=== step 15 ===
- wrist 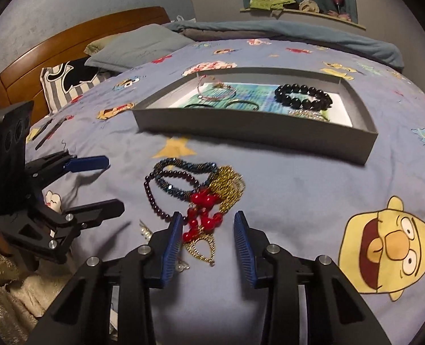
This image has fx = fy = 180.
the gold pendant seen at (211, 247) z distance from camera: 12cm
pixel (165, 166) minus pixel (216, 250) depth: 7cm
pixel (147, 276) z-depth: 6cm
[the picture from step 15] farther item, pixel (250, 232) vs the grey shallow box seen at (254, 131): the grey shallow box seen at (254, 131)
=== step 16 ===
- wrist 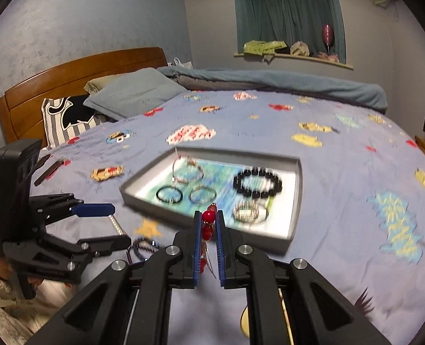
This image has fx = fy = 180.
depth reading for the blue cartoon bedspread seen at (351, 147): 39cm
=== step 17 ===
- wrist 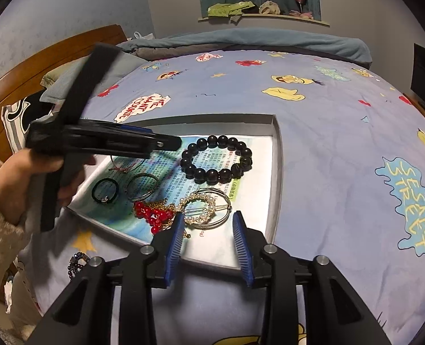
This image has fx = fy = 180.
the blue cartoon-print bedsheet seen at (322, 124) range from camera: 24cm
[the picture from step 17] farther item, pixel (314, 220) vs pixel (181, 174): pixel (181, 174)
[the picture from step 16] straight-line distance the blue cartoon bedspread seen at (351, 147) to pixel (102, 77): 156cm
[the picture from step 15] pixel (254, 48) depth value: 63cm
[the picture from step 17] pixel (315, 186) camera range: 16cm
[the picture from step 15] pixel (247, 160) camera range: 16cm
